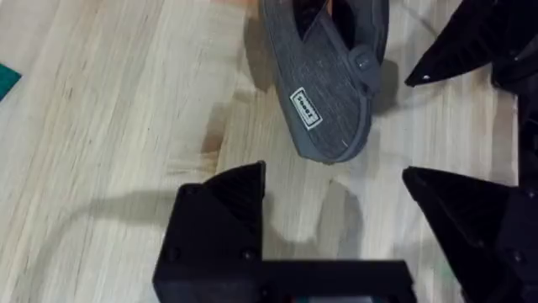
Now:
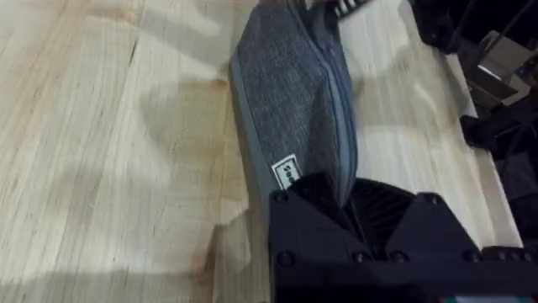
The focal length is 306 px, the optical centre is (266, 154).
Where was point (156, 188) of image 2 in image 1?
[183, 83]
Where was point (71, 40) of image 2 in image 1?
out of view
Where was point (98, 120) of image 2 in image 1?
[144, 24]
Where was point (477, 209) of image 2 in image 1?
[479, 146]
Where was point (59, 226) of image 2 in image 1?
[112, 100]
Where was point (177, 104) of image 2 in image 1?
[207, 17]
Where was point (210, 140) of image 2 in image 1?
[231, 50]
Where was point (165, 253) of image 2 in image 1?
[185, 132]
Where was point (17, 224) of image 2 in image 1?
[85, 93]
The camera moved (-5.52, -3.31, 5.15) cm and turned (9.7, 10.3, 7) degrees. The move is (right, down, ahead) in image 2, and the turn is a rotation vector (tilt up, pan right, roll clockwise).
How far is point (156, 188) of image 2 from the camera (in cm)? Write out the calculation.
In image 1: (183, 83)
Lens distortion: small
With the camera's turn undone = (183, 83) rotated by (-9.7, -10.3, -7) degrees = (117, 147)
Shift in y = 147 - 188 = -41 px
Pixels from centre = 147 - 154 = -7 px
Depth = (focal length · move down - pixels from centre · move ahead) / shift = (306 · (-3.31) - (-7) · 5.15) / (-41) = (-1012.86 - (-36.05)) / (-41) = -976.81 / (-41) = 23.8 cm
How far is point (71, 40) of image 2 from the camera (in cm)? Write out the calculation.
In image 1: out of view, so can't triangulate
Estimated depth ≈ 26.5 cm
